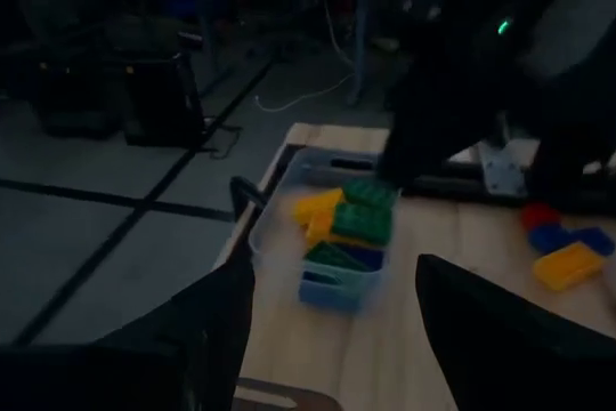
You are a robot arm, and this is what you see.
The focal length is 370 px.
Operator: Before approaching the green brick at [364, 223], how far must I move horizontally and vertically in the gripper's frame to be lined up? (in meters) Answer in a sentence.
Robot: It's 0.050 m right and 0.095 m down in the gripper's frame.
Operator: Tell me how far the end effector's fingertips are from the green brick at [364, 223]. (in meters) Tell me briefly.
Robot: Roughly 0.293 m.
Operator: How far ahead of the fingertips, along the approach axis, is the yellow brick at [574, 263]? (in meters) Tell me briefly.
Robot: Roughly 0.254 m ahead of the tips.
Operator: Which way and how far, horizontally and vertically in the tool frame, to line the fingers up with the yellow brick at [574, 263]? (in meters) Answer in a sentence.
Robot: You'd move 0.276 m right and 0.134 m down.
